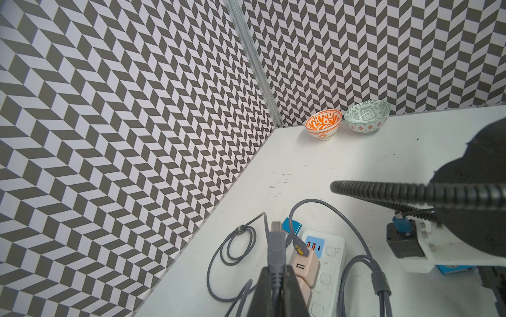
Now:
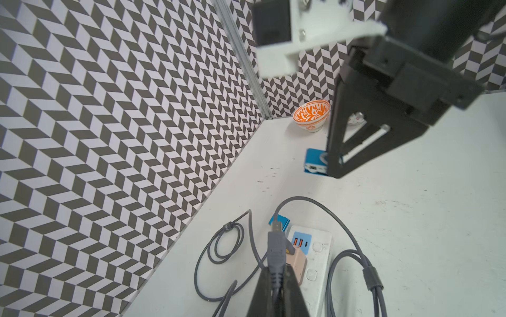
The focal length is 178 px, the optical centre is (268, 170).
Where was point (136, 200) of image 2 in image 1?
[154, 200]
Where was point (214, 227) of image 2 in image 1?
[226, 229]
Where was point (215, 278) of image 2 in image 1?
[227, 279]
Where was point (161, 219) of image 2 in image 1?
[176, 220]
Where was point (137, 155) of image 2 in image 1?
[157, 158]
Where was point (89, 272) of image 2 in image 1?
[109, 267]
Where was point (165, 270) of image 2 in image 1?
[179, 270]
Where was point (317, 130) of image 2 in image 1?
[329, 138]
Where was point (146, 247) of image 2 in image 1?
[161, 246]
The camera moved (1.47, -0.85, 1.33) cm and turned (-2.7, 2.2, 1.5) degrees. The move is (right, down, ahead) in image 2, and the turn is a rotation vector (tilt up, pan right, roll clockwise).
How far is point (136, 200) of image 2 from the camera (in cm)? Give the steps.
Match in image 1: (154, 200)
Lens distortion: small
Corrected for the turn = (154, 200) rotated by (2.7, -2.2, -1.5) degrees = (146, 195)
Shift in x = 146 - 136 = 10 px
Pixels from centre = 146 - 268 = -122 px
Depth = (focal length * move right - pixels from centre * move ahead) / shift = (178 * 1.47 - (-122) * 1.33) / 10 = (261.66 - (-162.26)) / 10 = 423.92 / 10 = 42.4 cm
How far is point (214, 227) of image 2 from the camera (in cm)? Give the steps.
Match in image 1: (226, 229)
Lens distortion: small
Corrected for the turn = (226, 229) rotated by (2.7, -2.2, -1.5) degrees = (221, 222)
Shift in x = 221 - 214 = 7 px, too small to triangulate
Estimated depth ~ 45.6 cm
